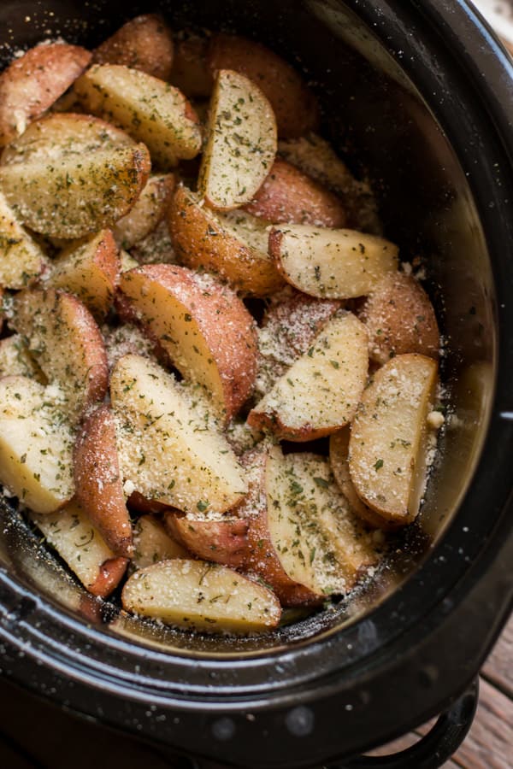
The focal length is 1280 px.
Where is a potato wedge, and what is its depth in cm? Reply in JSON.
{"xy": [393, 437], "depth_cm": 47.3}
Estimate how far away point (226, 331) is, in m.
0.476
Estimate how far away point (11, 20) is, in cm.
49.9
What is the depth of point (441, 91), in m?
0.452
